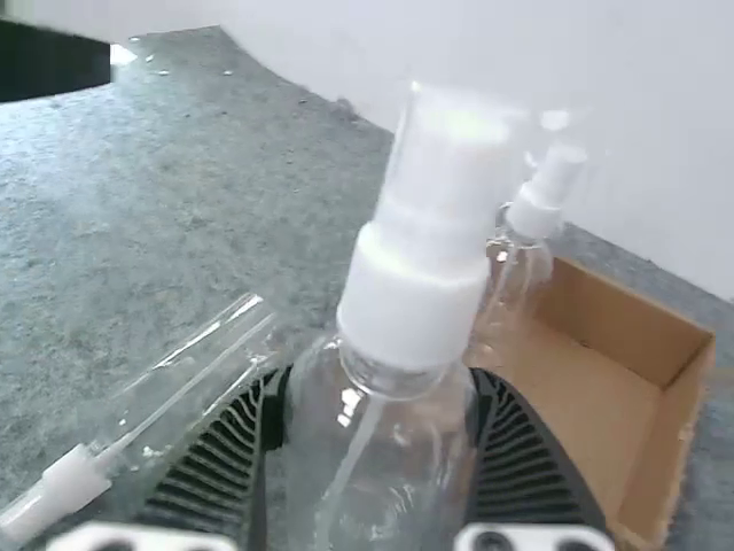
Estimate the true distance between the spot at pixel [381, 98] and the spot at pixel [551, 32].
18.9 centimeters
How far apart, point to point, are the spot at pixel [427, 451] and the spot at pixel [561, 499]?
3.3 centimeters
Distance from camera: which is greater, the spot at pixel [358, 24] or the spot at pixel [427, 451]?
The spot at pixel [358, 24]
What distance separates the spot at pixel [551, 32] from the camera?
41.7 centimeters
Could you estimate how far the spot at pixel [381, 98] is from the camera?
54.8 centimeters
